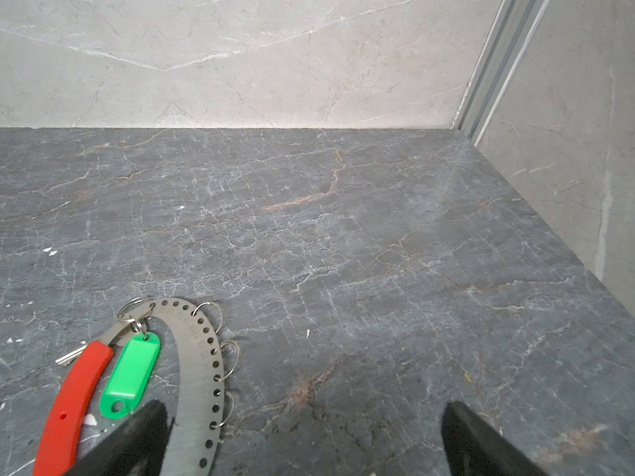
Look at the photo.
Input: If the robot kept only the right half of the image, would the green key at (x=130, y=375) still be visible?
1. yes
2. no
Output: 2.
Input: Which side of the image centre has room free of the red segment, left or right?
1. right
2. left
Output: 1.
Input: Tapping the green key at (x=130, y=375) on its right edge sends it which way, toward the centre or away from the centre of the image?
1. away from the centre
2. toward the centre
Output: 1.
